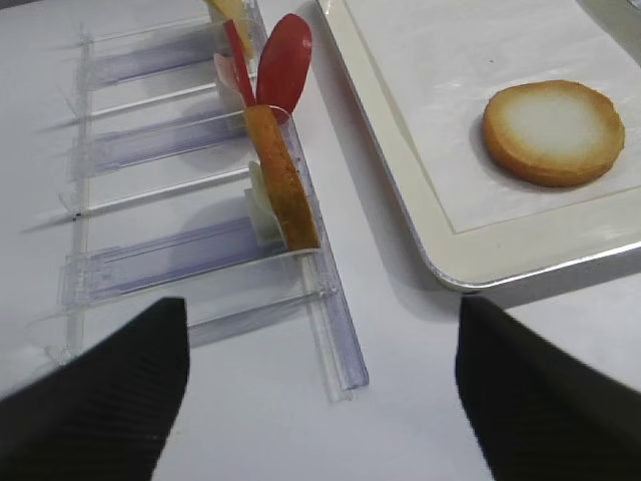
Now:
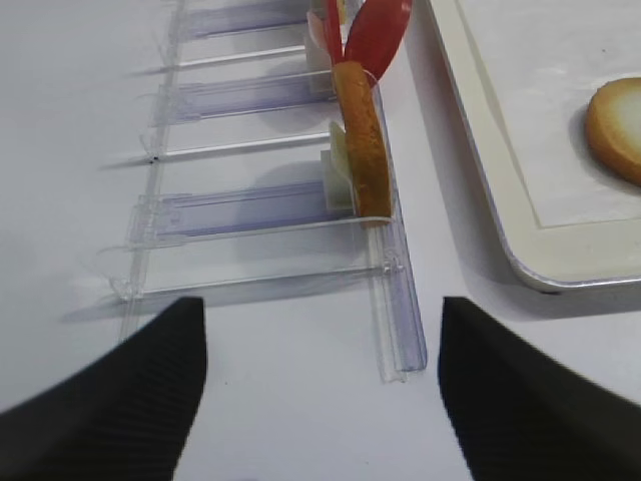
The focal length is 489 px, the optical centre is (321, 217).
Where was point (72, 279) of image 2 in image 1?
[5, 352]
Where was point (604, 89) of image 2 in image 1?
[495, 99]
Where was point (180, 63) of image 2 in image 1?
[93, 113]
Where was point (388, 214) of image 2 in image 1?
[315, 245]
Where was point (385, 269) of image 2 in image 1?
[320, 293]
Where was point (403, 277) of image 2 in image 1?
[338, 298]
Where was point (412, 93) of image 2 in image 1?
[325, 120]
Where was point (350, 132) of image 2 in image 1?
[266, 175]
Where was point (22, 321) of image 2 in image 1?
out of view
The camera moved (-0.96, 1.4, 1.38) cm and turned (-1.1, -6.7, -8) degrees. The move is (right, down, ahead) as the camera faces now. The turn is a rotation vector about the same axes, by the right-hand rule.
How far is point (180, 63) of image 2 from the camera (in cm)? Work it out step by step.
Match in image 1: (93, 113)
Lens distortion: small
Without the rotation = (93, 113) rotated by (1.1, 6.7, 8) degrees = (175, 82)
Disparity in y = 82 - 63 = 19 px
Pixels from centre = 82 - 217 = -135 px
Depth = (focal length · move down - pixels from centre · move ahead) / disparity = (489 · 1.4 - (-135) · 1.38) / 19 = (684.6 - (-186.3)) / 19 = 870.9 / 19 = 45.8 cm
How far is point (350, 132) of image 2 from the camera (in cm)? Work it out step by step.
Match in image 1: (266, 175)
Lens distortion: small
Without the rotation = (266, 175) rotated by (1.1, 6.7, 8) degrees = (330, 163)
Disparity in y = 163 - 132 = 31 px
Pixels from centre = 163 - 217 = -54 px
Depth = (focal length · move down - pixels from centre · move ahead) / disparity = (489 · 1.4 - (-54) · 1.38) / 31 = (684.6 - (-74.52)) / 31 = 759.12 / 31 = 24.5 cm
